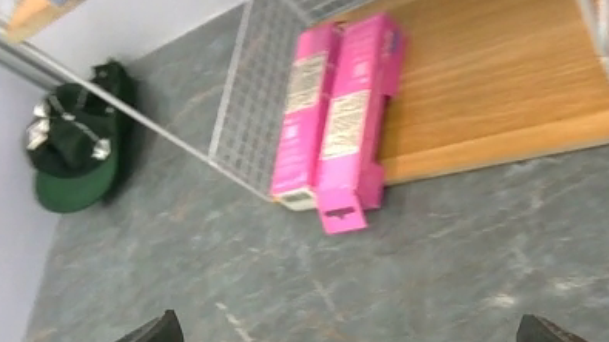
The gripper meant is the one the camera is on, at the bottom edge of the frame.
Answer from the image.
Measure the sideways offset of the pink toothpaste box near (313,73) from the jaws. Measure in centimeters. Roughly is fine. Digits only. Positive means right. -3
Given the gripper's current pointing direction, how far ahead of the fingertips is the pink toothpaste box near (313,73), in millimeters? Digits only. 347
